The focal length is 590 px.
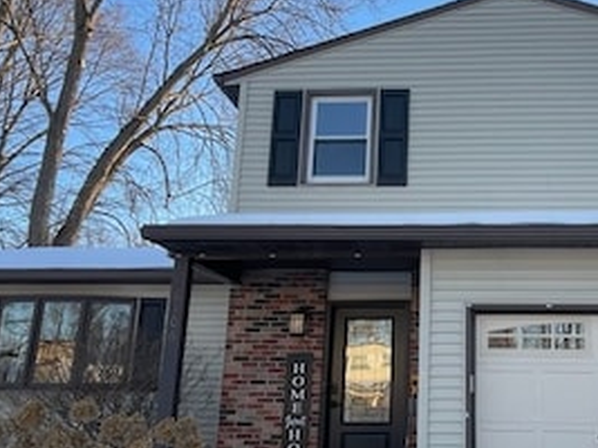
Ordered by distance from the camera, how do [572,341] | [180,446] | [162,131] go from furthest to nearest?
[162,131]
[572,341]
[180,446]

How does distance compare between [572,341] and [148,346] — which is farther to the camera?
[148,346]

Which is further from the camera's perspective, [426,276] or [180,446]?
[426,276]

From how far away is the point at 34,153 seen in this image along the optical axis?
1983cm

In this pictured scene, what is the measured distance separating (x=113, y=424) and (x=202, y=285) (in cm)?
546

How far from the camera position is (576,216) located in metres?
6.14

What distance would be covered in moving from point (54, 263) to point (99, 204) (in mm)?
8494

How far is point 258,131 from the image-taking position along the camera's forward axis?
349 inches

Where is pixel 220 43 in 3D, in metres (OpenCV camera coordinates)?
(-1.74, -4.63, 16.91)

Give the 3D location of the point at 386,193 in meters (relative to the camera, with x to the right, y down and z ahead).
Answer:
(1.24, -0.40, 8.01)

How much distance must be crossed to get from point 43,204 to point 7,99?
5914 mm

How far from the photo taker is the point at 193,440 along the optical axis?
3.20 m

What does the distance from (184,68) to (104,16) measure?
239 cm

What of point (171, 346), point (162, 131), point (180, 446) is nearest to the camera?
point (180, 446)

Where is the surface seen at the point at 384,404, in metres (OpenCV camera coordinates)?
(1.13, 2.35, 7.45)

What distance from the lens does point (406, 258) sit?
704 centimetres

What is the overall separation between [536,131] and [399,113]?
193 centimetres

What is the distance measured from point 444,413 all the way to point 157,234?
11.5 feet

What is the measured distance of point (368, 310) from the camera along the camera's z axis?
25.6ft

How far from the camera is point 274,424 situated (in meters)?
7.63

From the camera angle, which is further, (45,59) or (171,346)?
(45,59)

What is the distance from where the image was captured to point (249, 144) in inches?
348

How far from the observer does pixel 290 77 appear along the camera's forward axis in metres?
8.98
